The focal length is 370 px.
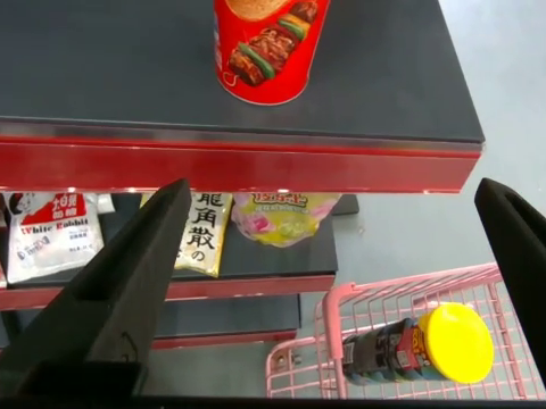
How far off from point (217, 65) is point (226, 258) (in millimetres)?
429

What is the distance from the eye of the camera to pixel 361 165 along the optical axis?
0.260 meters

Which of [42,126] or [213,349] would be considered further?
[213,349]

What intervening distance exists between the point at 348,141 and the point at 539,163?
1706mm

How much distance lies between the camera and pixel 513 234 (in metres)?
0.096

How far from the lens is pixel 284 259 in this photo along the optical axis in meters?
0.637

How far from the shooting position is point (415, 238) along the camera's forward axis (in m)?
1.265

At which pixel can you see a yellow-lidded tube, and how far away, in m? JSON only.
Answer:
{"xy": [423, 348], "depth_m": 0.324}

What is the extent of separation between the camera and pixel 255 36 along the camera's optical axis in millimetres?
199

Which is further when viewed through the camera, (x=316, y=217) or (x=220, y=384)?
(x=220, y=384)

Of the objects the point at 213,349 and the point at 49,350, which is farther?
the point at 213,349

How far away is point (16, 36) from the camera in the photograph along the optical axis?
0.828 feet

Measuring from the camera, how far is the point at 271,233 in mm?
608

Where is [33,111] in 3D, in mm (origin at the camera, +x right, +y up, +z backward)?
(-138, 53, -227)

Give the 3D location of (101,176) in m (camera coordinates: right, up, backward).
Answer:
(-0.107, 0.017, -0.243)

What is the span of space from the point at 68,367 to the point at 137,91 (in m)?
0.210

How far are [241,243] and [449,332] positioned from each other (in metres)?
0.385

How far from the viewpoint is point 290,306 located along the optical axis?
0.973 m

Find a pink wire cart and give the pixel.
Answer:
(382, 306)
